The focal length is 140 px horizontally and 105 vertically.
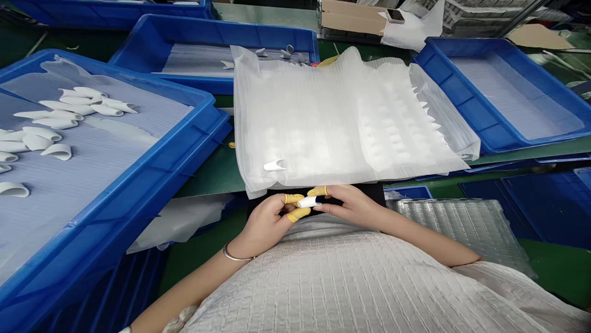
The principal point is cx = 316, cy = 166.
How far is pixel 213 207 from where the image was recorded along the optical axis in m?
0.687

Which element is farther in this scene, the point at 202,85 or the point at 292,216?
the point at 202,85

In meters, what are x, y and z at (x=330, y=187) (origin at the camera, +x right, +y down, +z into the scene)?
(0.022, 0.045, 0.229)

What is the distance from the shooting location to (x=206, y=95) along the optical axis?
11.26 inches

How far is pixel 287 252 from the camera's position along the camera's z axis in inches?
7.68

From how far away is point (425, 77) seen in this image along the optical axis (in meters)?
0.382

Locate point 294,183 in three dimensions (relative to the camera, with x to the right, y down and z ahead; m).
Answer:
(-0.038, 0.038, 0.242)

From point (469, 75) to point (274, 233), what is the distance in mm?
928

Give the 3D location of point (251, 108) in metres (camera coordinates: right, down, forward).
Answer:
(-0.132, -0.153, 0.288)

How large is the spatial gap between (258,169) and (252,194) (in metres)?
0.078

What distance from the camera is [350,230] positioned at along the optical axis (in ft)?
0.885

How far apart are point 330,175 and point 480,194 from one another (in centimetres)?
181.9

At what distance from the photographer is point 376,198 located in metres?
0.428

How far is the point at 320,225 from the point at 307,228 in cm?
2.8

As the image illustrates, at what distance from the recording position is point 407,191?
101.1 centimetres

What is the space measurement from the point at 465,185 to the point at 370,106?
1.621m

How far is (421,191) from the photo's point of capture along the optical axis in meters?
0.963

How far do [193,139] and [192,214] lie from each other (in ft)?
2.100

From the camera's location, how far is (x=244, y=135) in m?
0.260
